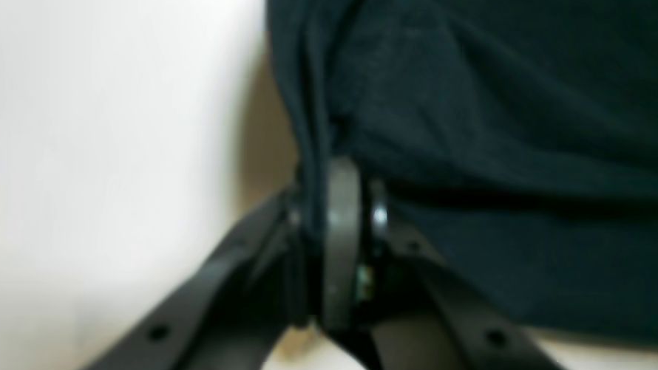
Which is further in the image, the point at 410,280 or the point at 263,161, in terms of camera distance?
the point at 263,161

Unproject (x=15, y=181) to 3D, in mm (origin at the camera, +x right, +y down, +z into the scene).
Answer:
(-127, -1, 162)

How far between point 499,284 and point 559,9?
122mm

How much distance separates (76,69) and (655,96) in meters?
0.242

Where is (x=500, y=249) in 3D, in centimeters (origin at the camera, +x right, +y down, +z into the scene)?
(8.0, 3.0, 18.6)

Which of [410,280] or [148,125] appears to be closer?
[410,280]

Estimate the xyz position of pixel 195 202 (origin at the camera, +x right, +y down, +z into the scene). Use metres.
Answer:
(-0.060, 0.008, 0.180)

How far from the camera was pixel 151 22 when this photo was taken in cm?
15.7

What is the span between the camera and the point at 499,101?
168 millimetres

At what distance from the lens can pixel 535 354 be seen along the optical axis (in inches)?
2.43

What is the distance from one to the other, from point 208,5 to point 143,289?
0.128m

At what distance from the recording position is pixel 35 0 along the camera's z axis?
0.147 metres

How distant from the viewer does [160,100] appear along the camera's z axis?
16.5cm

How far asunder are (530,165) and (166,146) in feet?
0.509

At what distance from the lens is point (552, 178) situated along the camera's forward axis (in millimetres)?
175

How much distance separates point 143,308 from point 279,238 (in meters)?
0.131

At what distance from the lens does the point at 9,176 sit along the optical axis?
16.1cm

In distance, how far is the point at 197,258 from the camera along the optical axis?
0.187 meters

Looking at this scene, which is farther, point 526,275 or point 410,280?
point 526,275

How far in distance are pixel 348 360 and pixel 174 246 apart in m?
0.117

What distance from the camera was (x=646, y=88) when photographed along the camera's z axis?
177mm
